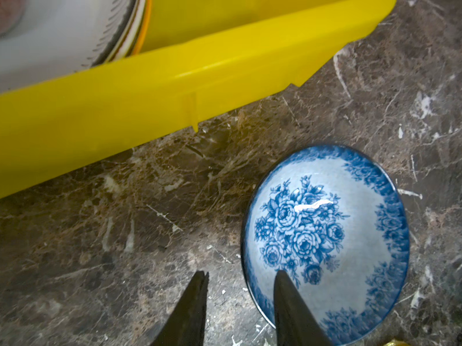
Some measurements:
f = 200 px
Along the gripper's own axes, the yellow plastic bin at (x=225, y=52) is offset from the fingertips by 0 cm to the left, 9 cm up and 2 cm forward.
The lateral offset of the blue floral bowl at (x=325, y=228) from the gripper fingertips is 8 cm to the right.
Looking through the camera, the blue floral bowl is about 17 cm away.
